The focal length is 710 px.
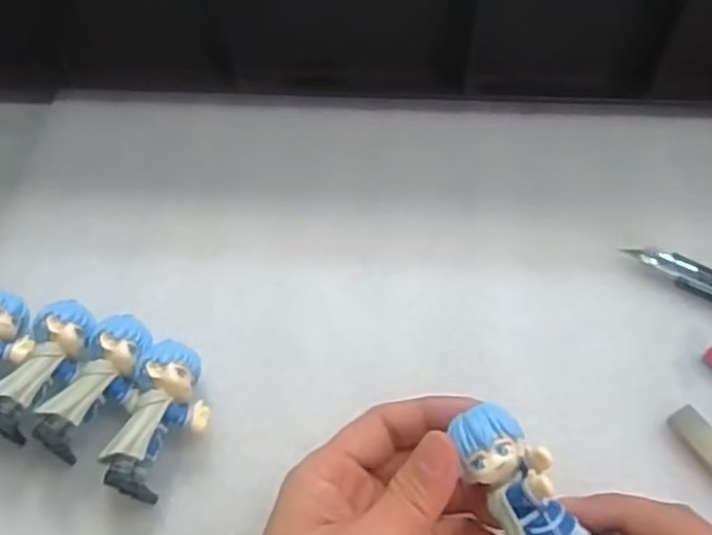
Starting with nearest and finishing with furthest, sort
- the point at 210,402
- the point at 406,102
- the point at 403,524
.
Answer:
the point at 403,524 → the point at 210,402 → the point at 406,102

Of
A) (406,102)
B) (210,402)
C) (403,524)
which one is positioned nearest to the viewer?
(403,524)

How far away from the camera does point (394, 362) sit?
34.6cm

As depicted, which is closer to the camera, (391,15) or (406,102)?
(391,15)

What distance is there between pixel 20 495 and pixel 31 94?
0.246 meters

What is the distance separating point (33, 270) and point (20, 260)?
1.2cm

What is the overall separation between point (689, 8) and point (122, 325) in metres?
0.319

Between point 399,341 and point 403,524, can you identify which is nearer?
point 403,524

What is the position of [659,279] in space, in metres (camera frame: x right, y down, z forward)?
(0.147, 0.003, 0.358)

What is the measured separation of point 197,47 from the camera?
1.275 feet

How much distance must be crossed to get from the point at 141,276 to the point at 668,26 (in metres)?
0.306

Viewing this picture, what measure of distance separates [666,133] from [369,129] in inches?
6.68

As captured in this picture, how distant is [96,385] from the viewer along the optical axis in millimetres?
314

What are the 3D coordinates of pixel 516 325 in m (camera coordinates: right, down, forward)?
(0.076, 0.024, 0.352)

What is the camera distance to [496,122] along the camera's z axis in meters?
0.410

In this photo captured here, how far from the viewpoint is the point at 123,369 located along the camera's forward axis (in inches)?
12.73

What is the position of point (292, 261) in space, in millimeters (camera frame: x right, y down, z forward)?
(-34, -6, 376)

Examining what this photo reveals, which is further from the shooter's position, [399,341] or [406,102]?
[406,102]

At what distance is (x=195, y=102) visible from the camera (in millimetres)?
431

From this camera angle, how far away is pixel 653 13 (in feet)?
1.170

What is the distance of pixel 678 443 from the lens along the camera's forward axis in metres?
0.323

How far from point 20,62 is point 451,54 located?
26.3 centimetres

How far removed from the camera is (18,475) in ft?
1.059
